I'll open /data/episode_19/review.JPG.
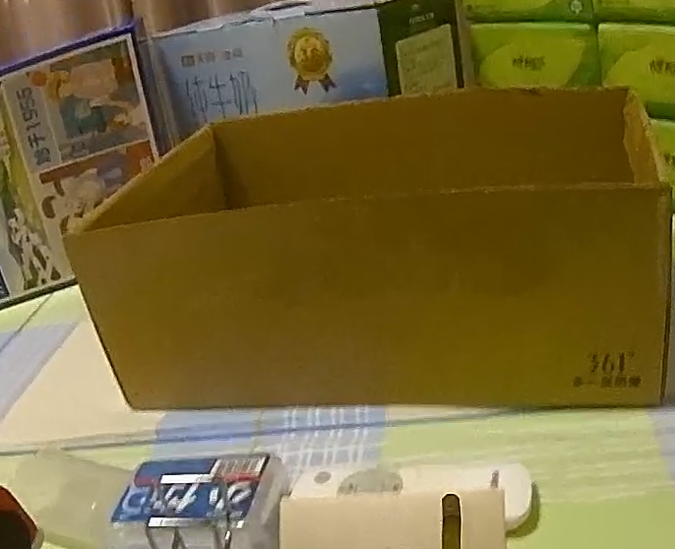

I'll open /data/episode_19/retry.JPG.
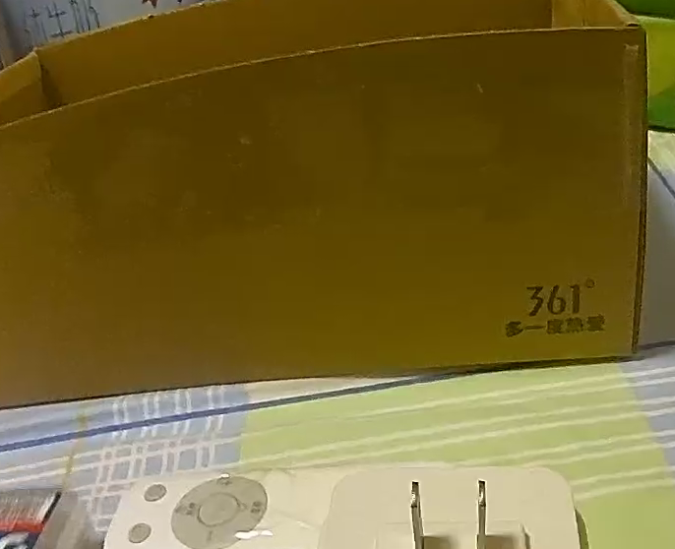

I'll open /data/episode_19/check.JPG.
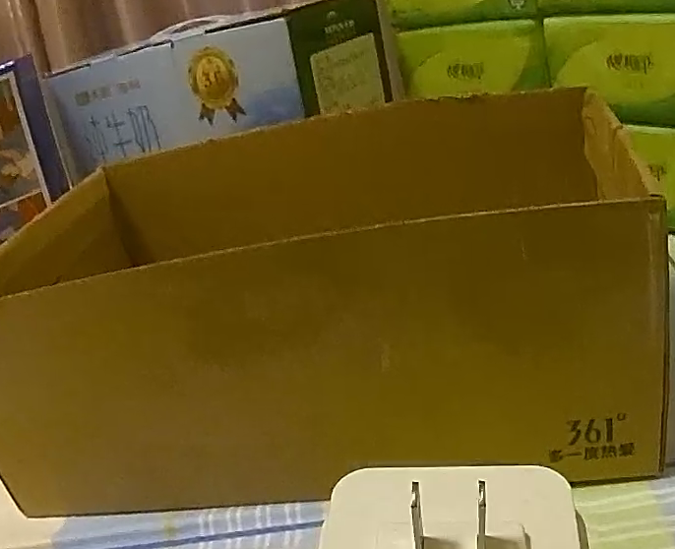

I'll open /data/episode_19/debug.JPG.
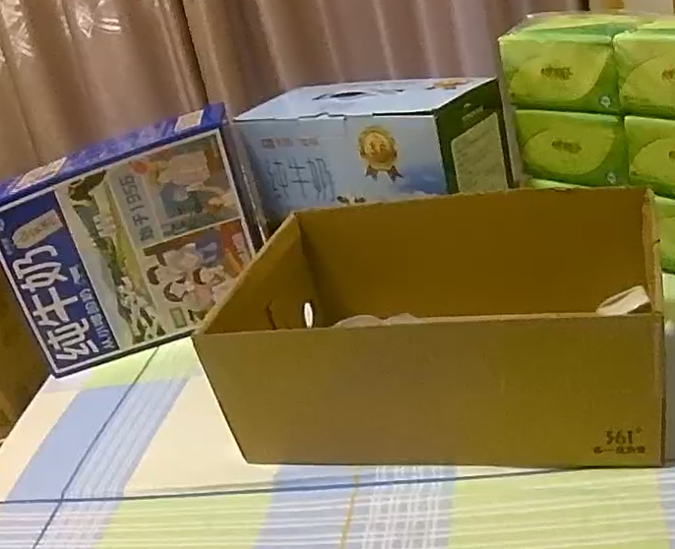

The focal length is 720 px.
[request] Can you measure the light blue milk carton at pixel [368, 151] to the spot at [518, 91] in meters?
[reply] 0.165 meters
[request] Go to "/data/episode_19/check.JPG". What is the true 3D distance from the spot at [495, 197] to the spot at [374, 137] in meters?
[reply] 0.084 meters
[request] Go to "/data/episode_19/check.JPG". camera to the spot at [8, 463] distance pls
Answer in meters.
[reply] 0.346 meters
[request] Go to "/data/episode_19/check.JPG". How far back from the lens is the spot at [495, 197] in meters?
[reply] 0.455 meters
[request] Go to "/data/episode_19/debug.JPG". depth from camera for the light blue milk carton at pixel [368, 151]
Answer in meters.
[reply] 0.712 meters
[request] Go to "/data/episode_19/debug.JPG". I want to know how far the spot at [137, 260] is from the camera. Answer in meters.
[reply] 0.769 meters
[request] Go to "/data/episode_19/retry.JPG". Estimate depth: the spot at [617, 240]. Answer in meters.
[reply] 0.238 meters
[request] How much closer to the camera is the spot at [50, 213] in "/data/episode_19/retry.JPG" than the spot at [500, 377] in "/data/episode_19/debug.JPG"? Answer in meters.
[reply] 0.205 meters
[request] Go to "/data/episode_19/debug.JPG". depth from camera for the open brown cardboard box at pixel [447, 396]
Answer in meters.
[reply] 0.488 meters
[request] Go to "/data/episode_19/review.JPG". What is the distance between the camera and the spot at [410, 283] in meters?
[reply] 0.368 meters
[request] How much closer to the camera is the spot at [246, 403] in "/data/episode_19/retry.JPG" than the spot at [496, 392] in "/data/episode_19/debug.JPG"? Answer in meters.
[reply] 0.189 meters
